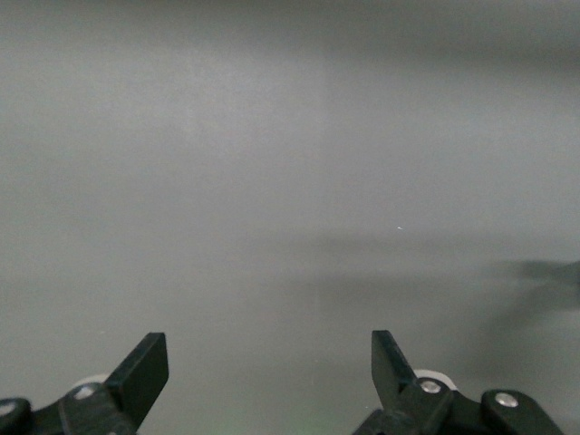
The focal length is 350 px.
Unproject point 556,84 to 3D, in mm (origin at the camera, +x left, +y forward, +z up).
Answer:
(-427, 563, 221)

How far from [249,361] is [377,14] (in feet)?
2.02

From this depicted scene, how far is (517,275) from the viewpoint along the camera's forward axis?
0.62 meters

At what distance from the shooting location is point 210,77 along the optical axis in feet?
1.78

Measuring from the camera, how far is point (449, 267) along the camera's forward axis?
24.15 inches

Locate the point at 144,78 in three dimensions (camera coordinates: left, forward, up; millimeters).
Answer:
(230, 541, 222)

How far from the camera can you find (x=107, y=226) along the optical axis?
22.85 inches

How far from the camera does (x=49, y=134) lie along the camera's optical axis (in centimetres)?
55.1

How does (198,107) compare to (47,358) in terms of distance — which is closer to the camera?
(198,107)

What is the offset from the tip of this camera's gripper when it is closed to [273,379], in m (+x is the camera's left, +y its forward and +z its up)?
(0.026, 0.477, -0.227)

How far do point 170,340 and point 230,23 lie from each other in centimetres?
53.5

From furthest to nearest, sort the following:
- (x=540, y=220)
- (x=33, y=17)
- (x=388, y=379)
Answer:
(x=540, y=220)
(x=33, y=17)
(x=388, y=379)

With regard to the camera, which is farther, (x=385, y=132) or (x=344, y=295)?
(x=344, y=295)

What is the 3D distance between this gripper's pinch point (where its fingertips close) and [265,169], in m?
0.43

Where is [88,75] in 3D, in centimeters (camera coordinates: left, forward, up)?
(31.6, 53.7, 22.5)

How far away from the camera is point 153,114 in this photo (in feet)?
1.81

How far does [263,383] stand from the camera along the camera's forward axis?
642 millimetres

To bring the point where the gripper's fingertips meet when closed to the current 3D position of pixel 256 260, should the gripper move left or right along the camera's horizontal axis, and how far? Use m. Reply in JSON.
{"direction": "left", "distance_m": 0.052}

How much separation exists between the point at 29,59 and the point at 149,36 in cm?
18.5

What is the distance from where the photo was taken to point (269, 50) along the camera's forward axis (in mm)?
539

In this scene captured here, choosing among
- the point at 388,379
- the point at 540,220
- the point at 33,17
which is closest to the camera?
the point at 388,379

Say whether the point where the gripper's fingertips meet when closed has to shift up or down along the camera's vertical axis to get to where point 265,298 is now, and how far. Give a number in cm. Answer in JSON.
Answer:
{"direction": "down", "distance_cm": 7.2}

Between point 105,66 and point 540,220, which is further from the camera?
point 540,220

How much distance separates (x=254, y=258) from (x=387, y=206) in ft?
0.79

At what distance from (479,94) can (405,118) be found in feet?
0.41

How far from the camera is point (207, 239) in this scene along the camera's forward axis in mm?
590

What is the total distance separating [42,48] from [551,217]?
0.87 meters
